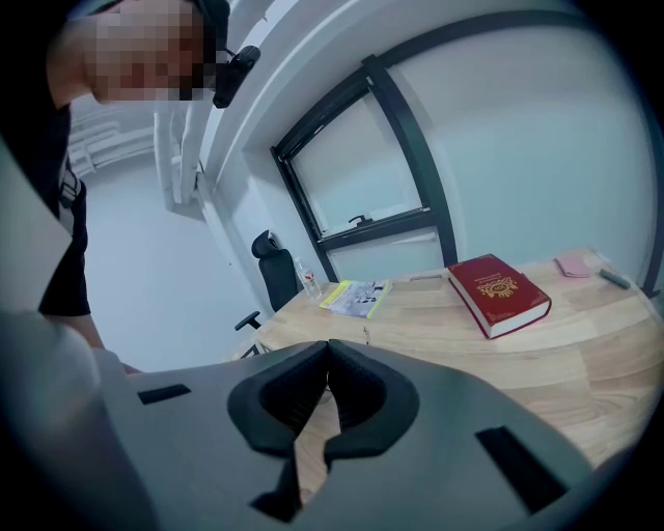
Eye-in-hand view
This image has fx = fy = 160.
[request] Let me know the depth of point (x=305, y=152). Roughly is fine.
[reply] 1003 mm
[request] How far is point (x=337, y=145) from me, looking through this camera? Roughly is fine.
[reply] 856 mm
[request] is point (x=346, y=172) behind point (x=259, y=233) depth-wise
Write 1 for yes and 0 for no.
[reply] 0
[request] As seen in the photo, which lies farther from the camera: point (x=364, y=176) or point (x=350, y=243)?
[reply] Point (x=350, y=243)
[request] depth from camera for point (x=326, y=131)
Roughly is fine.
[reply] 837 mm
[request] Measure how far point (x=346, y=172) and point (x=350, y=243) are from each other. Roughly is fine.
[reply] 489 mm
